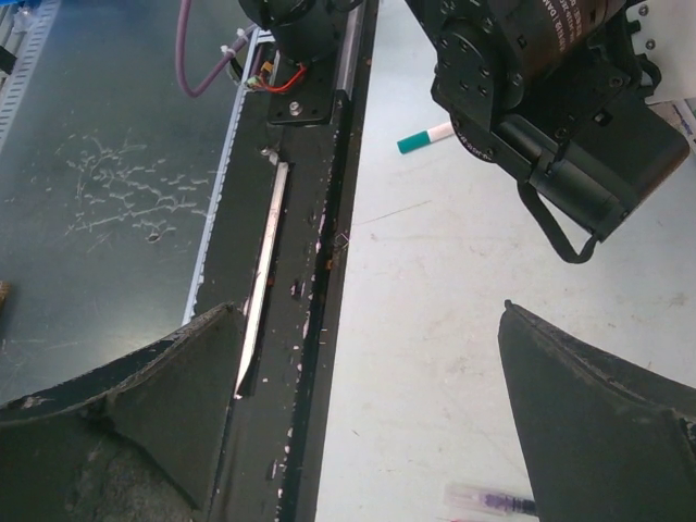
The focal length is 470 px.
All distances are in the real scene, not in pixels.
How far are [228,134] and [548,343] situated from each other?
0.474 metres

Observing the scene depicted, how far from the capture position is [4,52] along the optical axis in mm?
671

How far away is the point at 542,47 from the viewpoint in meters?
0.185

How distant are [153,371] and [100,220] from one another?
1.656 ft

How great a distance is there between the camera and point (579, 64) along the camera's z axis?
0.729ft

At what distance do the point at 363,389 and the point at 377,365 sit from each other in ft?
0.075

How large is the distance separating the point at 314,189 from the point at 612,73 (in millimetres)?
296

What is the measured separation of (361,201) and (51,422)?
1.296 feet

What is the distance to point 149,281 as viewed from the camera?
48.6cm

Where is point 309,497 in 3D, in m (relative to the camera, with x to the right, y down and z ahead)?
(-0.031, 0.189, 0.375)

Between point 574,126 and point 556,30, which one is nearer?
point 556,30

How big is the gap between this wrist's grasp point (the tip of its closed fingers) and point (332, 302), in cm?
27.6

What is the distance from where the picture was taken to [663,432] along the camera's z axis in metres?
0.064

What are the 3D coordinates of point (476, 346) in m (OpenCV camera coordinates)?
(0.104, 0.069, 0.372)

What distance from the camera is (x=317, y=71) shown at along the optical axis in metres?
0.502

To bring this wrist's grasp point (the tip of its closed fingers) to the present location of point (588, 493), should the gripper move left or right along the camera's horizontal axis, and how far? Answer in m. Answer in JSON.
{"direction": "right", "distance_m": 0.039}

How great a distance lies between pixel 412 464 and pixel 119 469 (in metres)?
0.317

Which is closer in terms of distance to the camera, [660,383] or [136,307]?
[660,383]

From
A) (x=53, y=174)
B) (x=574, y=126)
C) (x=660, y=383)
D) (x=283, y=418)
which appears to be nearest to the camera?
(x=660, y=383)

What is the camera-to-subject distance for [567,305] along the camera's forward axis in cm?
36.1

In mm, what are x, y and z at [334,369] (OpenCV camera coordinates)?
(-11, 92, 402)

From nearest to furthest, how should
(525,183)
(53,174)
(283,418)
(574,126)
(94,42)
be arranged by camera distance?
(574,126), (525,183), (283,418), (53,174), (94,42)

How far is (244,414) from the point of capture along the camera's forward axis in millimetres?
410

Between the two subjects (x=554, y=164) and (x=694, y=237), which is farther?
(x=694, y=237)

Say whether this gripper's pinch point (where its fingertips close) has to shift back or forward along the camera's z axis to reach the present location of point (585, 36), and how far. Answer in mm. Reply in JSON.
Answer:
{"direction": "forward", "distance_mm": 44}

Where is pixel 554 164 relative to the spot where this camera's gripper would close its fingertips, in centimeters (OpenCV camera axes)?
(9.5, -6.4, 7.6)

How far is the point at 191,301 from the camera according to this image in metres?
0.462
